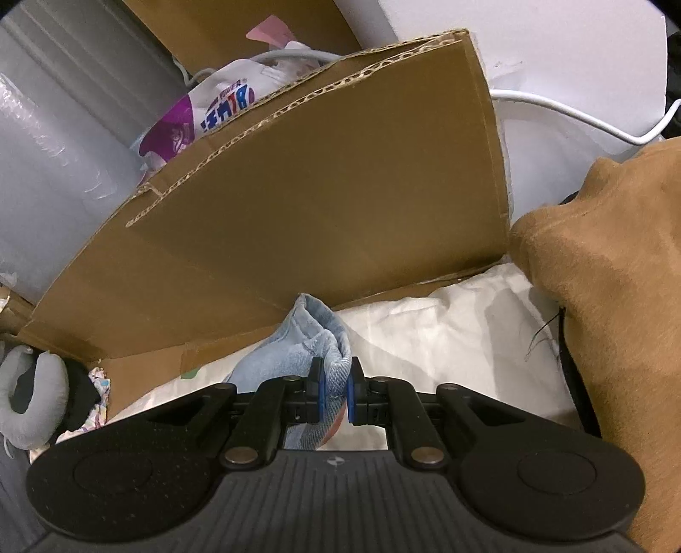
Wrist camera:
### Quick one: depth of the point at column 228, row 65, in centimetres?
18.5 centimetres.

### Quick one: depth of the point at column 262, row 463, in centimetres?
5.3 centimetres.

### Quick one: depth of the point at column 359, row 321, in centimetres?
27.4 centimetres.

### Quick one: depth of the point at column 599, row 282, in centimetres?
9.6 centimetres.

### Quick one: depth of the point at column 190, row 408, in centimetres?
7.5 centimetres.

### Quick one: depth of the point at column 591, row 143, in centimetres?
15.3 centimetres.

